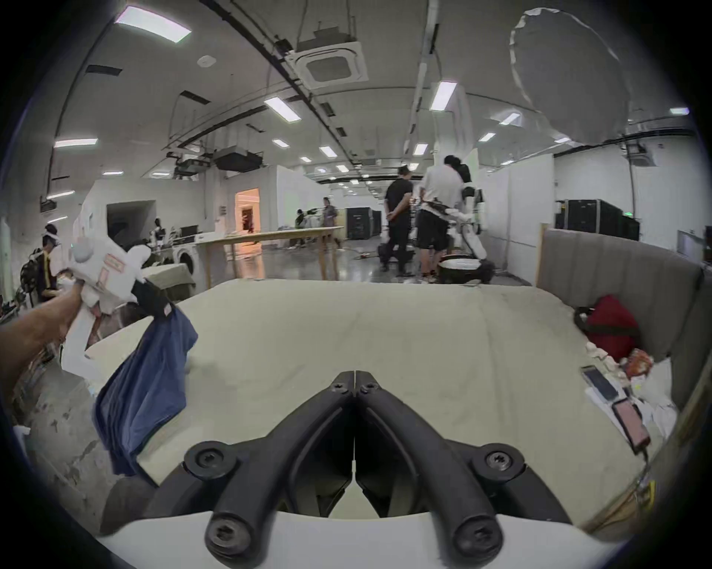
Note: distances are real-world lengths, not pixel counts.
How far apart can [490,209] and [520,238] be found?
110.2cm

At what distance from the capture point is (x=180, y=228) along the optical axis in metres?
5.182

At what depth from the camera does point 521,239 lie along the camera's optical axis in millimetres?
2384

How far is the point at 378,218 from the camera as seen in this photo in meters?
8.156

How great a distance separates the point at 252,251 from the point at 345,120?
19.080 ft

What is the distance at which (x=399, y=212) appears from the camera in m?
2.685

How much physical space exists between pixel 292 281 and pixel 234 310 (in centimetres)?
46.7

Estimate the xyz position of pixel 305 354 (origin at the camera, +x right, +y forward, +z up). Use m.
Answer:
(-0.132, 0.514, -0.180)

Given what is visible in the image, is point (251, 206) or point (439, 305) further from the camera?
point (251, 206)

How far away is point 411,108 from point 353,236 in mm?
5006

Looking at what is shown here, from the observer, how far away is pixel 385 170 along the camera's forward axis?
7.680 m

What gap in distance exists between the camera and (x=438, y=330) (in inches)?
23.89

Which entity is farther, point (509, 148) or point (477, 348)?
point (509, 148)

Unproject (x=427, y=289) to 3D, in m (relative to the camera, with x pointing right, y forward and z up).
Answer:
(0.355, 1.011, -0.025)

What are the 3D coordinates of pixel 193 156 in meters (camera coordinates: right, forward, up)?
(-5.409, 4.748, 4.279)

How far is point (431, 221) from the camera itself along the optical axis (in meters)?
2.308

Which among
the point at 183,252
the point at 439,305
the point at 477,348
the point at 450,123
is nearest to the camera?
the point at 477,348

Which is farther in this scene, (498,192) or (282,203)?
(282,203)

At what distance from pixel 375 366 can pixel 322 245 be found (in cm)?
169.5

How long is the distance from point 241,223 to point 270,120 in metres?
3.949

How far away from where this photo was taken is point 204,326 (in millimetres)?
664

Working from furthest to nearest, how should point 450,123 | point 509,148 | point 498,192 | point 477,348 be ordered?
point 509,148
point 450,123
point 498,192
point 477,348

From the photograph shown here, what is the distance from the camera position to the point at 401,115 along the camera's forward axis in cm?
551.3
